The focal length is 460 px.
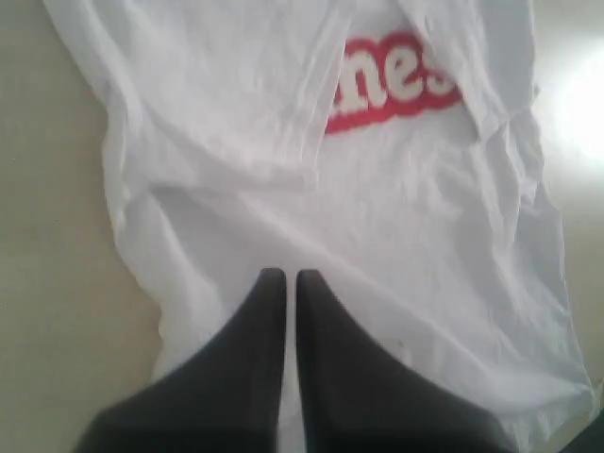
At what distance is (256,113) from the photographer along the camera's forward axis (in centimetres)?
30.3

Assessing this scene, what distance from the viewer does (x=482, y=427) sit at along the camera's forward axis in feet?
0.168

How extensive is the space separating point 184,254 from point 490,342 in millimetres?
288

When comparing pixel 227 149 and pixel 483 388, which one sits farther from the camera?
pixel 483 388

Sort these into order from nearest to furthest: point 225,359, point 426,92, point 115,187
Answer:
point 225,359, point 115,187, point 426,92

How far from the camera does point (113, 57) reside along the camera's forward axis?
0.857 ft

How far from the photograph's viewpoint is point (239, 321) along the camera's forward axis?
0.088m

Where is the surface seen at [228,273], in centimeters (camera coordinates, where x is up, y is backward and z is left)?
(-4.3, -29.4, 4.5)

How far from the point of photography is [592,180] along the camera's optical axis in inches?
20.18

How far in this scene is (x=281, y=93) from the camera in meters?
0.313

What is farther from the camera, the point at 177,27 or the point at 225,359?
the point at 177,27

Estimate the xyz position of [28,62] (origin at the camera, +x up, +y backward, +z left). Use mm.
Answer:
(74, -243, 141)

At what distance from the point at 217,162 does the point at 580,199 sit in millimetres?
412

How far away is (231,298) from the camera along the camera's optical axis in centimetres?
29.4

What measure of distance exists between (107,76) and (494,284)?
35.2 centimetres

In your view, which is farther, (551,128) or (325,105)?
(551,128)

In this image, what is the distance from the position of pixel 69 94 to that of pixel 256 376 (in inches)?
9.24

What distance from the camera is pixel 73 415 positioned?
249 mm

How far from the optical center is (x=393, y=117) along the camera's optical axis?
0.364m

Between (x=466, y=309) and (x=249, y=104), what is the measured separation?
25.3 centimetres

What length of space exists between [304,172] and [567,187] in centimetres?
32.5

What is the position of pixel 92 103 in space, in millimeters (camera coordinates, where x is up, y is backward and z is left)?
(56, -258, 114)

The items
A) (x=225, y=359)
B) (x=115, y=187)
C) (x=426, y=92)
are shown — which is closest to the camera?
(x=225, y=359)
